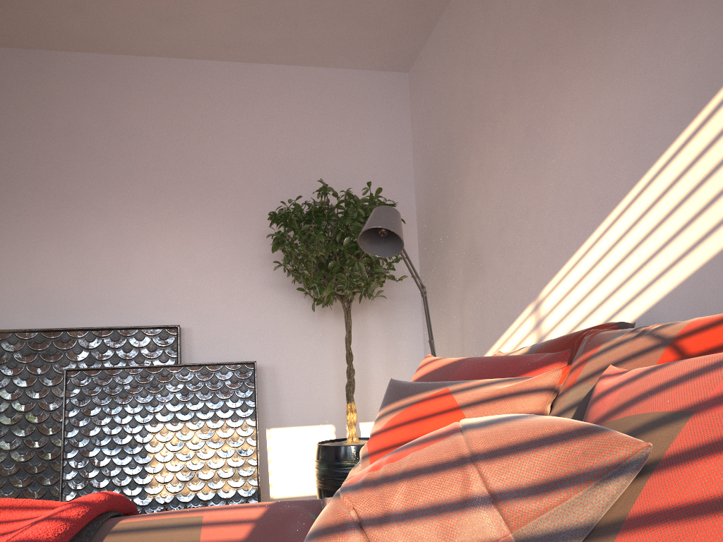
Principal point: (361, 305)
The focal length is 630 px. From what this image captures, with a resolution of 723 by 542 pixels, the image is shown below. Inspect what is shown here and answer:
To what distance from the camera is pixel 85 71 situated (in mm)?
3754

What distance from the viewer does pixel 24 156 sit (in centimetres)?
362

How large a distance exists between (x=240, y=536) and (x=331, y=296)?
2033mm

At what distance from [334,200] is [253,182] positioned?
1.69 ft

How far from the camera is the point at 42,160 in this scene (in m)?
3.64

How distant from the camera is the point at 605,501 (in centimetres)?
82

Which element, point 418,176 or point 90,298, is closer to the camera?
point 90,298

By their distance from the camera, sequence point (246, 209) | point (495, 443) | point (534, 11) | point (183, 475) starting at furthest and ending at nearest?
1. point (246, 209)
2. point (183, 475)
3. point (534, 11)
4. point (495, 443)

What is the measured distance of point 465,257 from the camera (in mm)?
3281

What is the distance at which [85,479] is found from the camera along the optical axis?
3272 mm

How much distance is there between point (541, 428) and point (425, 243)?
3049 mm

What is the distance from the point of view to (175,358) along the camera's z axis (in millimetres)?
3578

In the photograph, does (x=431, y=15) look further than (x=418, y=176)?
No

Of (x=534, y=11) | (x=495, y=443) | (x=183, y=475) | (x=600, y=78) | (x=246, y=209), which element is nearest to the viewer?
(x=495, y=443)

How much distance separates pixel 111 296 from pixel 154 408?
0.73 m

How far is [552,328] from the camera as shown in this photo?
243 centimetres

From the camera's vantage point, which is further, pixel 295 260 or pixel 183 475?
pixel 295 260

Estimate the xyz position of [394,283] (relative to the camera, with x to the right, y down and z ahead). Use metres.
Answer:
(0.21, -0.14, 4.01)

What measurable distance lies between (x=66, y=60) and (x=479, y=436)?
376cm

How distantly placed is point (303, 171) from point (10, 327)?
193cm

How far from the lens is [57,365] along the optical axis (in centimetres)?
344

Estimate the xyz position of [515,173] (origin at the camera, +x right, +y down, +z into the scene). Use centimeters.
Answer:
(67, -57, 271)

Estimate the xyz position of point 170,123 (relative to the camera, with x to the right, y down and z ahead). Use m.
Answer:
(-1.17, -1.12, 3.82)
